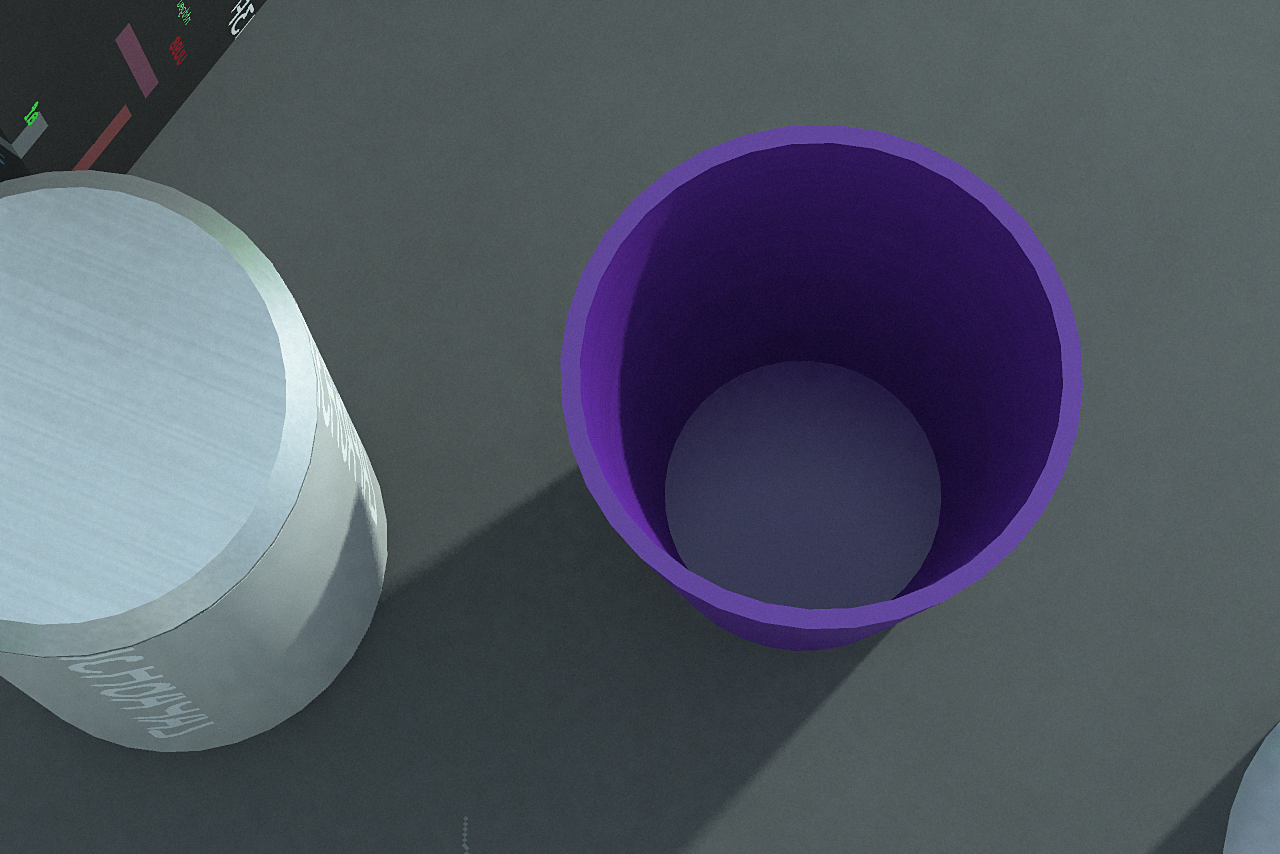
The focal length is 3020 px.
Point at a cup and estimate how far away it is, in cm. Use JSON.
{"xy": [820, 381], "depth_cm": 54.8}
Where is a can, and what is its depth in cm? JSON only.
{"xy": [169, 472], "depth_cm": 43.7}
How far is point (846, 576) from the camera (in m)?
0.539
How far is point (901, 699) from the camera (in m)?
0.538
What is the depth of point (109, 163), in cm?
55.3
